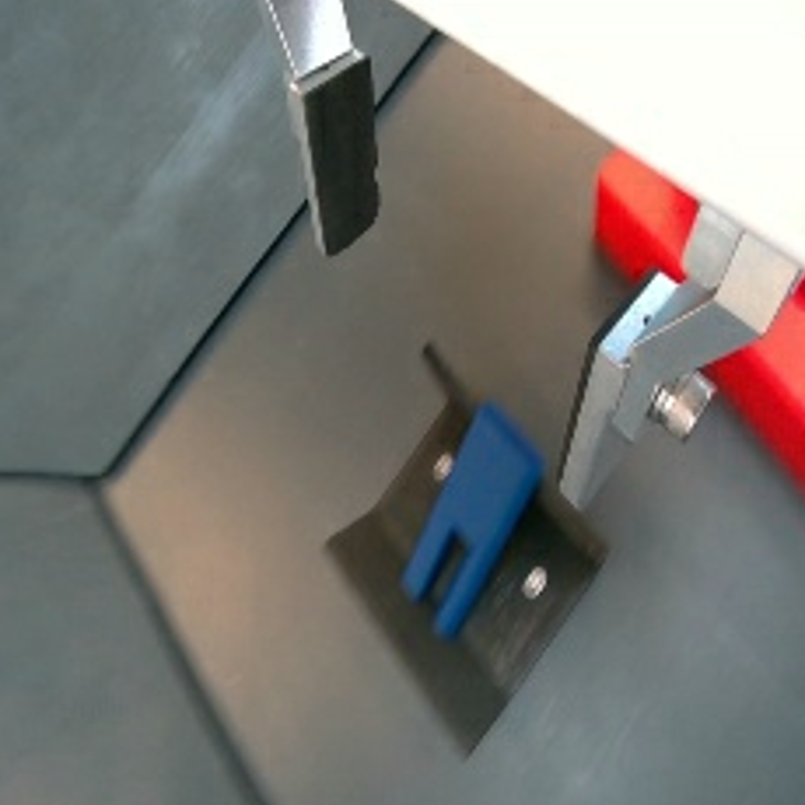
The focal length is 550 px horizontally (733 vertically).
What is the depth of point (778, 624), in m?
0.287
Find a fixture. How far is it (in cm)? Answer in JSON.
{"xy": [407, 526], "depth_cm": 34.1}
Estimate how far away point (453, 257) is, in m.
0.377
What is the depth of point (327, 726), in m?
0.337
